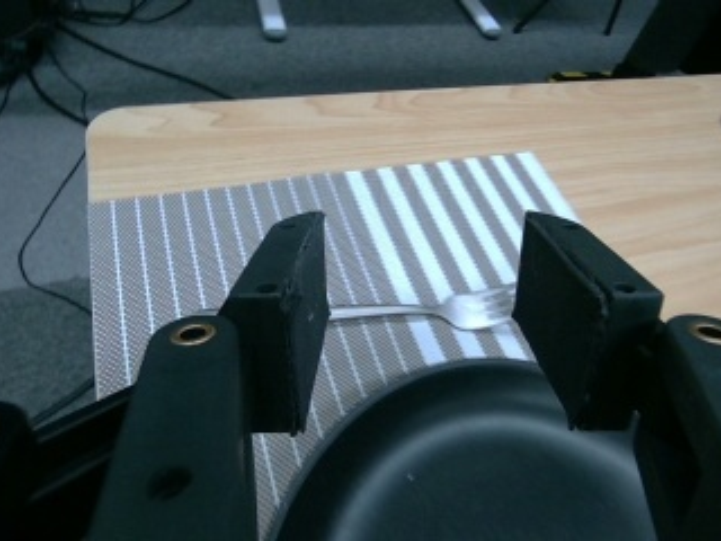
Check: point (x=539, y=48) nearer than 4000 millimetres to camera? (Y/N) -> Y
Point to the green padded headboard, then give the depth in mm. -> This image doesn't seem to have a green padded headboard in it.
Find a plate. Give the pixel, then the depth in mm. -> (x=469, y=463), 221 millimetres
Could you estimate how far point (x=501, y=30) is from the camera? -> 1778 millimetres
